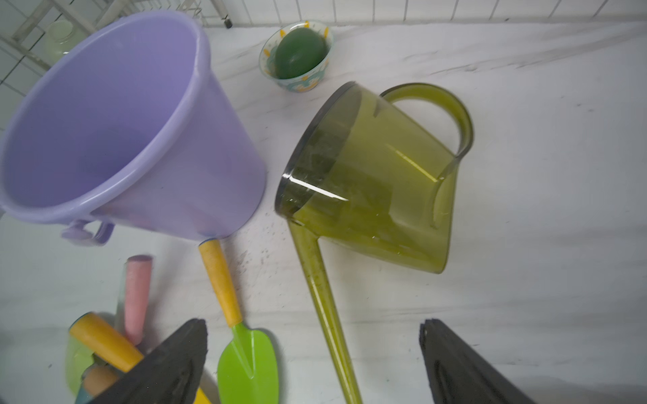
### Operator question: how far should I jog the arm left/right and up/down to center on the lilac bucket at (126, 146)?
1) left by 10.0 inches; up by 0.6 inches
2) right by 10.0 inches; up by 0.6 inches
1) left by 10.0 inches; up by 0.6 inches

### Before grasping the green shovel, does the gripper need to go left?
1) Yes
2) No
1) Yes

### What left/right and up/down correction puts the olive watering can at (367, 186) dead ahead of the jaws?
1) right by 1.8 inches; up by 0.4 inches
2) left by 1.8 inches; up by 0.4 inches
1) right by 1.8 inches; up by 0.4 inches

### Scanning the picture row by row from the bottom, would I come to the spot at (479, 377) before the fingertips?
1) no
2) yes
2) yes

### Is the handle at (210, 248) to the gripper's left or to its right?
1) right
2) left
2) left

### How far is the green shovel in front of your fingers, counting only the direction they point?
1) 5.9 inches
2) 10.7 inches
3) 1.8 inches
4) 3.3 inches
4) 3.3 inches

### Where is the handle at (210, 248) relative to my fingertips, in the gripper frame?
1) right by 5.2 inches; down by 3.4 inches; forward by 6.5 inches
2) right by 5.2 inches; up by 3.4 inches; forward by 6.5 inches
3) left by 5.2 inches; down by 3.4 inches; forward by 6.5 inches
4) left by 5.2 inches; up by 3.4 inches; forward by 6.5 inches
3) left by 5.2 inches; down by 3.4 inches; forward by 6.5 inches

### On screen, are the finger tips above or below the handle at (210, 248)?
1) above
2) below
2) below

